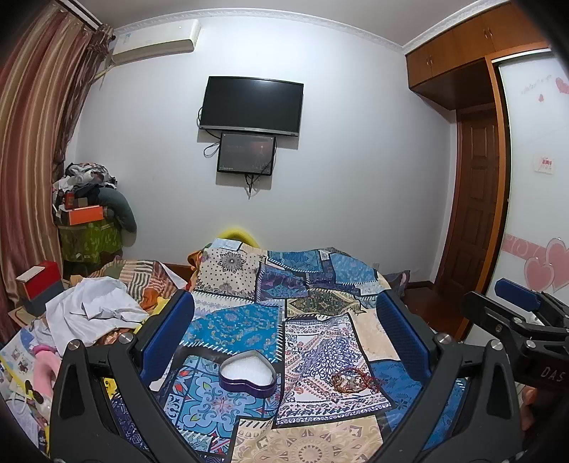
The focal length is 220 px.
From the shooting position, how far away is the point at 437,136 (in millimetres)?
1721

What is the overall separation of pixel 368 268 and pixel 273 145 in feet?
3.472

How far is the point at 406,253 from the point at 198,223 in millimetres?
1936

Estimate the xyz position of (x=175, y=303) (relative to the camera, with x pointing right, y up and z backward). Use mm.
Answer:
(-54, -36, -93)

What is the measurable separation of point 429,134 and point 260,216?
1852 millimetres

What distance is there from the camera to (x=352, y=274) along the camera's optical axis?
0.923 metres

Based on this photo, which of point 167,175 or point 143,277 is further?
point 167,175

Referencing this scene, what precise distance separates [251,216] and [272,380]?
1.416m

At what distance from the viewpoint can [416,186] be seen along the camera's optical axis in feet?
5.872

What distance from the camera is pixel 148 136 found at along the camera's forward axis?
1.384 meters

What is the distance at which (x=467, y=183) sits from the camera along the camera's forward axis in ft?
5.169

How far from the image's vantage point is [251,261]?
84.8 centimetres

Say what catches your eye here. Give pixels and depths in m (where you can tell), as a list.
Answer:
- patchwork bedspread (320, 285)
- crumpled white cloth (94, 310)
- heart-shaped tin (248, 373): 0.322 m

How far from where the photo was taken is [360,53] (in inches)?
56.91

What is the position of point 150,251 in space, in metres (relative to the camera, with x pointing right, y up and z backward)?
(-1.131, -0.185, -1.587)

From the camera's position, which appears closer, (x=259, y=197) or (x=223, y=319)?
(x=223, y=319)

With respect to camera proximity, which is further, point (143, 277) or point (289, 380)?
point (143, 277)

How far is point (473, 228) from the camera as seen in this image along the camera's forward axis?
1.482 meters
